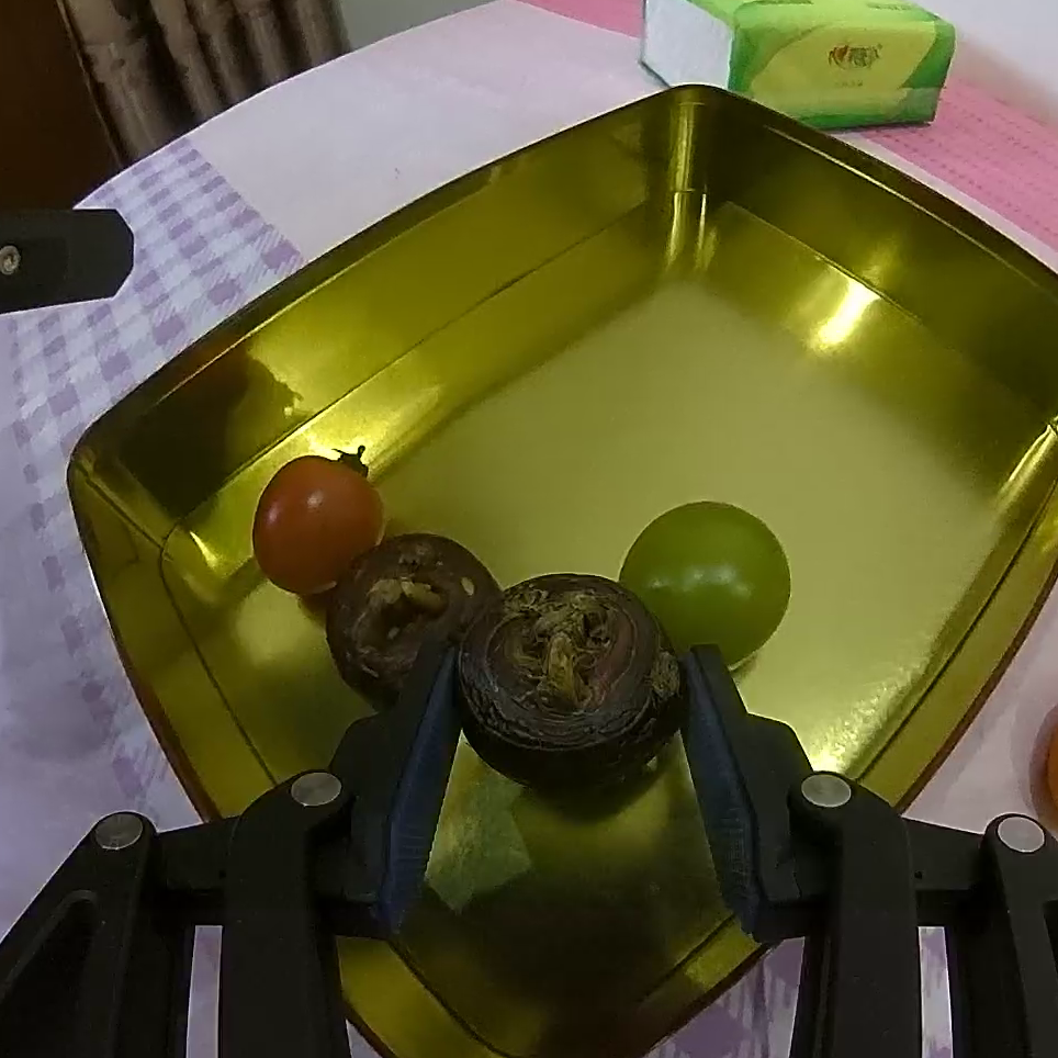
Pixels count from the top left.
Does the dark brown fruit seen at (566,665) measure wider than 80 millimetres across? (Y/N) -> N
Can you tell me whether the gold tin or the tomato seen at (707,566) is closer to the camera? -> the tomato
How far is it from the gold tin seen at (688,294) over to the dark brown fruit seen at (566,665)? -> 146 millimetres
